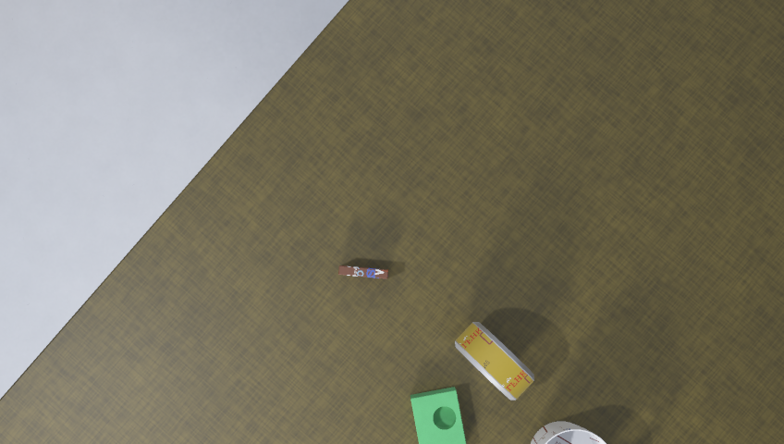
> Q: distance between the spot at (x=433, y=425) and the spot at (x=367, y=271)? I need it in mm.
174 mm
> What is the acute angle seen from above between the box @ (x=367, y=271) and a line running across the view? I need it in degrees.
5°
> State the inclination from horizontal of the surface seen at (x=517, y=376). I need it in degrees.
30°
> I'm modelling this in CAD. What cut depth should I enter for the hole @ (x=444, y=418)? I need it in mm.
13 mm
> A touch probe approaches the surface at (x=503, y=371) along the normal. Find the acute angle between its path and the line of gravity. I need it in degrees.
9°
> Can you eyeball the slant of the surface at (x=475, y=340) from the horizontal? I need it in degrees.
49°
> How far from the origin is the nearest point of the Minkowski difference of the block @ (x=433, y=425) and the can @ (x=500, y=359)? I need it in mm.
32 mm
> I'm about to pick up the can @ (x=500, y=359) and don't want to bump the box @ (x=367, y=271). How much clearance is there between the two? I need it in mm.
94 mm
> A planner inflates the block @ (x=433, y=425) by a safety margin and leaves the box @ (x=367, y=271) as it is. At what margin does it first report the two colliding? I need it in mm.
127 mm
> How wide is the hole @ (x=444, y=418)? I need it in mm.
24 mm
